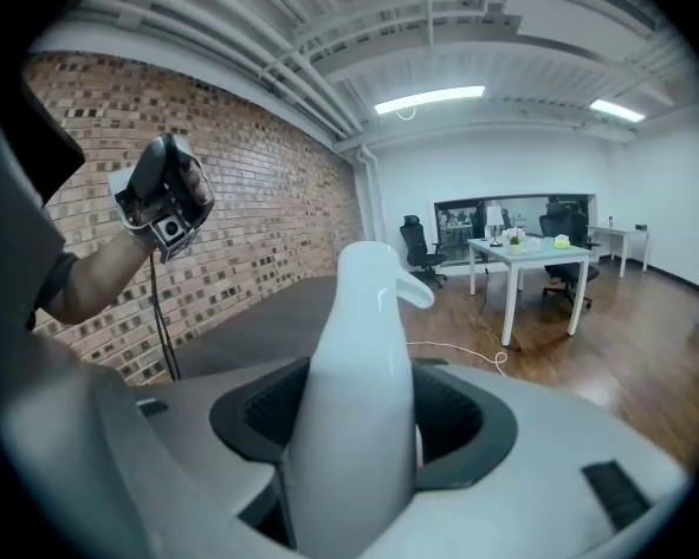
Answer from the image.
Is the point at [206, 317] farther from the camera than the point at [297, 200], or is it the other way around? My answer is the point at [297, 200].
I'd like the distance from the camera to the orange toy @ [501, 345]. I don't see any orange toy in this image.
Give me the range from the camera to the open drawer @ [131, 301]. No open drawer in view, so I can't say.
